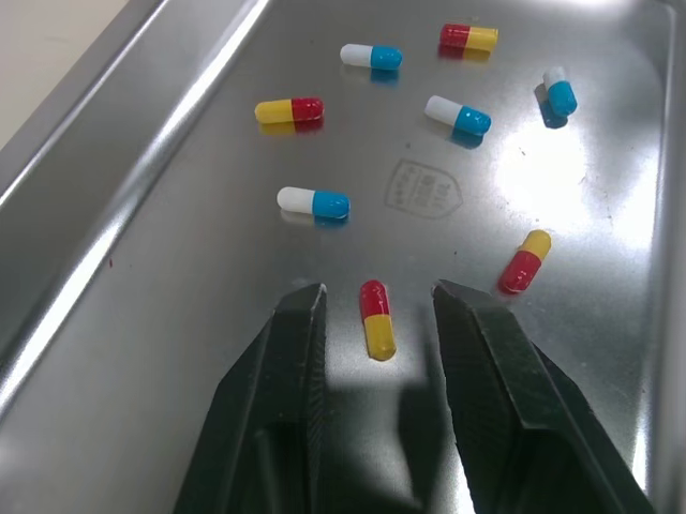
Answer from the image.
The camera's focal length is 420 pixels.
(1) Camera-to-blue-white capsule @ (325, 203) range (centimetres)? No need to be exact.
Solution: 12 cm.
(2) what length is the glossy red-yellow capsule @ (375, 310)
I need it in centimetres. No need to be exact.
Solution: 2 cm.
